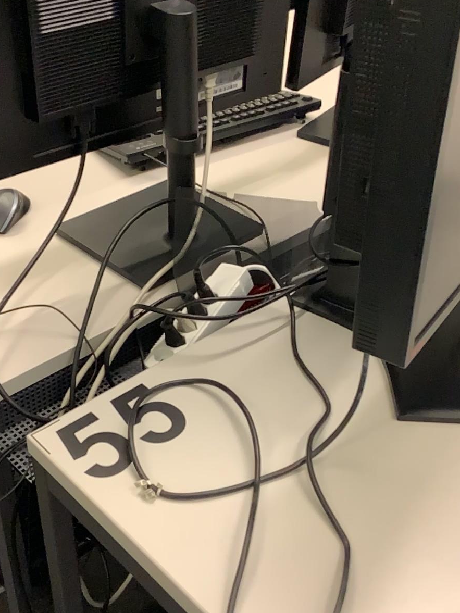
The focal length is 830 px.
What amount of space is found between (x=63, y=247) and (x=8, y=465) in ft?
1.20

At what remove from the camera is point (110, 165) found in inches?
58.8

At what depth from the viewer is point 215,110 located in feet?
5.13

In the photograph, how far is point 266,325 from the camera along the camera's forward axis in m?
1.13

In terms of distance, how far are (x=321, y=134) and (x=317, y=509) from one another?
36.8 inches

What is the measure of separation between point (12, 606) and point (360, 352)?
2.39 feet

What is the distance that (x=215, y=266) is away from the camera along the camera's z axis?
4.00 feet

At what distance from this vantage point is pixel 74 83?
3.57 feet

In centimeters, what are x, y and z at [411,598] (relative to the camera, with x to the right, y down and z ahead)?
(17, 28, 79)

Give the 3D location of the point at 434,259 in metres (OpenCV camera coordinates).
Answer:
(0.27, -0.06, 1.10)

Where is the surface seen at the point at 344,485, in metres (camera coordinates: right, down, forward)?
(0.12, 0.19, 0.90)

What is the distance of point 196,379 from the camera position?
1.03 m

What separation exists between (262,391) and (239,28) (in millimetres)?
554

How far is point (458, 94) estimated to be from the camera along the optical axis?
154cm

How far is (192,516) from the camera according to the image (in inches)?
33.9

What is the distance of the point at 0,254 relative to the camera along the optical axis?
124 centimetres

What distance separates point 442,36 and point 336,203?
20cm

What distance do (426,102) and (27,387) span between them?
63cm
